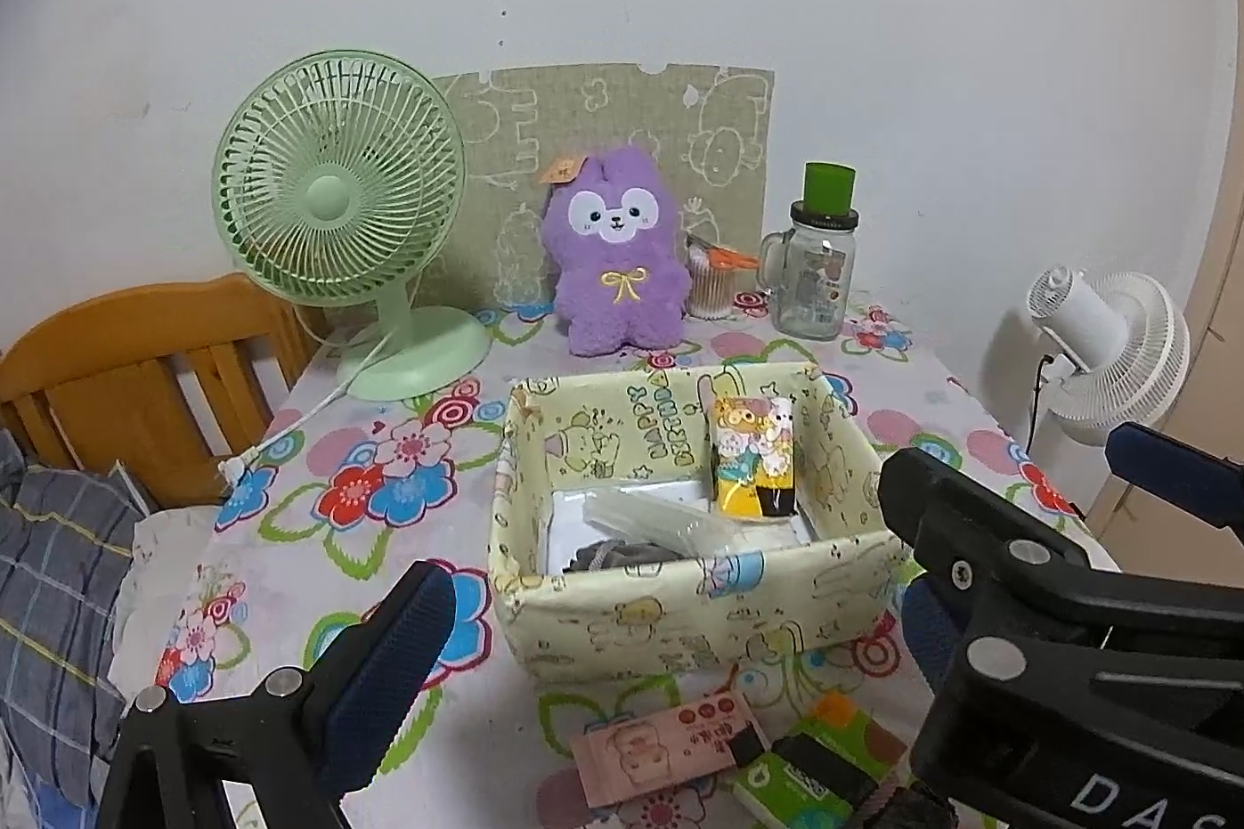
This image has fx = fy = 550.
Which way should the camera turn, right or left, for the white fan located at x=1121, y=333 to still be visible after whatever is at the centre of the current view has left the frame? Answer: right
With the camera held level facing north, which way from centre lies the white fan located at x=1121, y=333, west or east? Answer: east
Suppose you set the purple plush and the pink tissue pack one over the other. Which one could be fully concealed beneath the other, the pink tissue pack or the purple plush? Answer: the pink tissue pack
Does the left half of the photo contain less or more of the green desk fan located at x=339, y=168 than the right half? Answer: more
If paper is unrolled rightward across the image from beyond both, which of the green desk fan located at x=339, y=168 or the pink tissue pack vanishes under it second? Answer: the pink tissue pack
